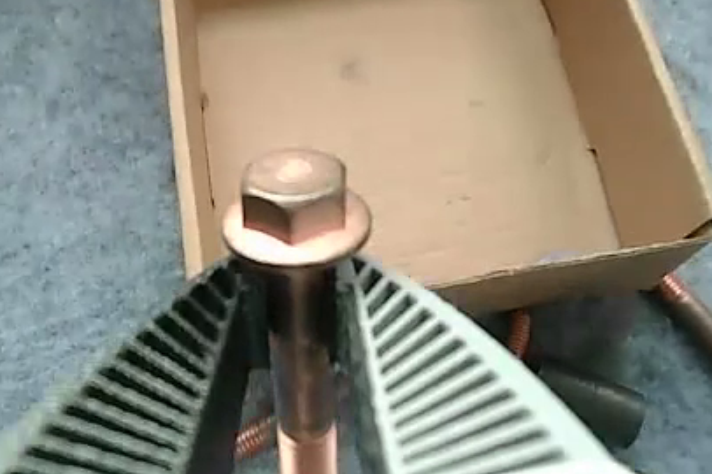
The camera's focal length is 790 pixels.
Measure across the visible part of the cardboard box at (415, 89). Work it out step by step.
True span ≈ 15.3 cm
Edges: (172, 118), (661, 60)
Apparent span = √((661 − 172)² + (118 − 60)²) = 492 px
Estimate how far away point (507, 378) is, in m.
0.10
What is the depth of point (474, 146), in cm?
29.5
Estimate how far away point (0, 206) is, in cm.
28.3
